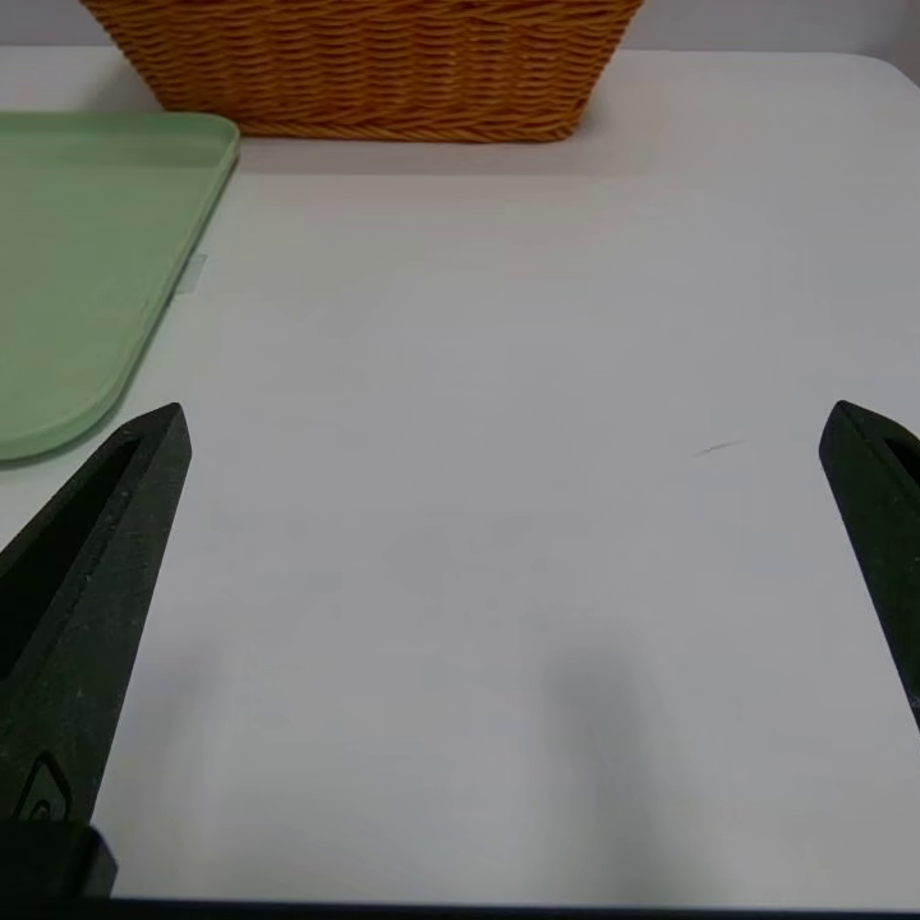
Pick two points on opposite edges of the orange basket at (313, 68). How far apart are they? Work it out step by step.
Physical span ~ 23.5 cm
Opposite edges: (137, 70), (601, 70)
Span in the image = 601 - 137 = 464 px
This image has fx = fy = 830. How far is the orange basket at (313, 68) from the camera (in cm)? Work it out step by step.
Distance = focal length * physical span / span in the image = 830 * 23.5 / 464 = 42.0 cm
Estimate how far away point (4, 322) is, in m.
0.315
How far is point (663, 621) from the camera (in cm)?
21.7
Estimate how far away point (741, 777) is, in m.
0.186
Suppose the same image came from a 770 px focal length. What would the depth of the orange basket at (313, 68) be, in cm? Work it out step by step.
Distance = focal length * physical span / span in the image = 770 * 23.5 / 464 = 39.0 cm
